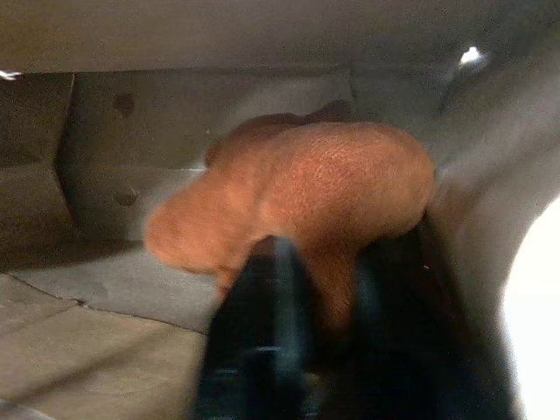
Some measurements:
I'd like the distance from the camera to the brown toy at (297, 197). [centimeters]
7.5 centimeters.
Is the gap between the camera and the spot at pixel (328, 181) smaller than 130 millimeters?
Yes.
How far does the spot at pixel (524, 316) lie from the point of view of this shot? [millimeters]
60 millimeters.
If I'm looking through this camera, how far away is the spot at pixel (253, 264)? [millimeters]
73 millimeters.
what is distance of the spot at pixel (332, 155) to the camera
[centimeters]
7.4 centimeters.
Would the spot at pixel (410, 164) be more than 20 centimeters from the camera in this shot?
No.
